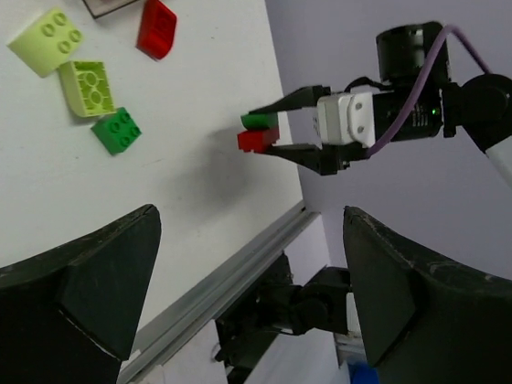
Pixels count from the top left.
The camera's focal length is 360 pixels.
1. Which direction, left or right, should a viewer glance to move from the red lego at (x=158, y=19) over to the dark green lego at (x=254, y=122) in this picture?
right
2. Counting pixel columns from the left edge, does the red lego at (x=158, y=19) come before the middle column?
yes
3. Excluding the object nearer the right edge of the view, which one remains, the green brick at (x=116, y=131) or the dark green lego at (x=254, y=122)?
the green brick
4. Suppose the photo is turned upside down. Does the green brick at (x=116, y=131) end up nearer the top than the red lego at (x=158, y=19)?
yes
